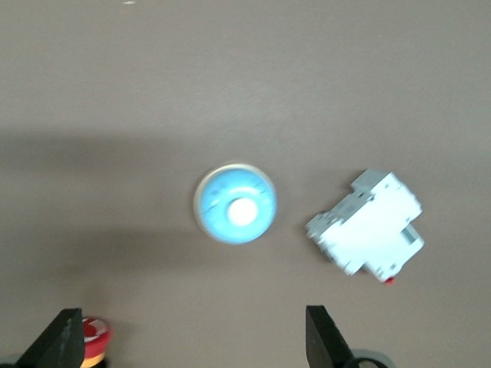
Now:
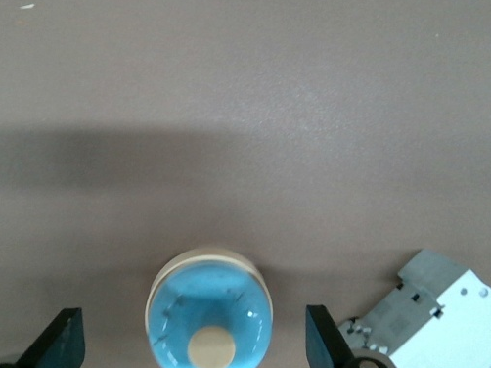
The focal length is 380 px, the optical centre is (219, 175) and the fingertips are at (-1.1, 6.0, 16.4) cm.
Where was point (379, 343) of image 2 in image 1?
[338, 219]
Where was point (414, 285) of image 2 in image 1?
[360, 188]
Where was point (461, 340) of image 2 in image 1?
[384, 215]
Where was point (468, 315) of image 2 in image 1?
[389, 200]
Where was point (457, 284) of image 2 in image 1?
[383, 181]
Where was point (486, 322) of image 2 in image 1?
[399, 204]
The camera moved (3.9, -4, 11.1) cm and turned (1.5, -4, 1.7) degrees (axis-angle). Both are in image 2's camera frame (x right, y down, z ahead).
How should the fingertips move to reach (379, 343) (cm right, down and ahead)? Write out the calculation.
In image 1: (338, 219)
Lens distortion: small
Without the rotation = (338, 219) rotated by (-1.5, 4, -1.7) degrees = (370, 226)
Shift in y = 226 - 343 = -117 px
Pixels from centre = 226 - 175 = 51 px
Depth = (focal length * move down - pixels from centre * move ahead) / shift = (380 * (-4) - 51 * 11.1) / (-117) = (-1520 - 566.1) / (-117) = -2086.1 / (-117) = 17.8 cm
Right of the camera ~ 7.7 cm
Down from the camera ~ 8.0 cm
From the fingertips = (right, down, depth) - fingertips = (7.7, 8.0, 17.8) - (-1.1, 6.0, 16.4) = (8.8, 2.0, 1.4) cm
Would the fingertips close on that exact spot? no
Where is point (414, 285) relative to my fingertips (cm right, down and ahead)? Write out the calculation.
In image 1: (360, 188)
Lens distortion: small
Without the rotation = (360, 188) rotated by (-1.5, 4, -1.7) degrees = (392, 194)
Shift in y = 194 - 285 = -91 px
Pixels from centre = 194 - 175 = 19 px
Depth = (focal length * move down - pixels from centre * move ahead) / shift = (380 * (-4) - 19 * 11.1) / (-91) = (-1520 - 210.9) / (-91) = -1730.9 / (-91) = 19.0 cm
Right of the camera ~ 9.9 cm
Down from the camera ~ 5.5 cm
From the fingertips = (right, down, depth) - fingertips = (9.9, 5.5, 19.0) - (-1.1, 6.0, 16.4) = (11.0, -0.5, 2.6) cm
Would the fingertips close on that exact spot? no
